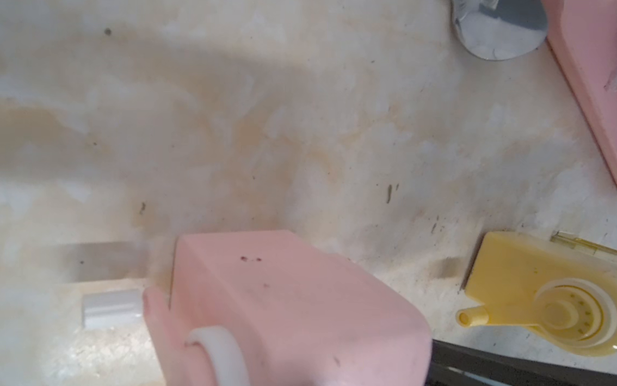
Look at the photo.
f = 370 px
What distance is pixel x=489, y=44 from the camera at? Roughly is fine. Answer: 205 millimetres
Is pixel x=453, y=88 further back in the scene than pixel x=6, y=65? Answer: yes
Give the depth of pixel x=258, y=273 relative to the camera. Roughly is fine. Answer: 119 millimetres
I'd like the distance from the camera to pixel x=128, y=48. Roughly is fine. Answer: 108 millimetres
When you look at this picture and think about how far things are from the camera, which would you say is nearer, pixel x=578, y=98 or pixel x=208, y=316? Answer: pixel x=208, y=316
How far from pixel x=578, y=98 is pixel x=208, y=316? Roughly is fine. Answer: 301 millimetres
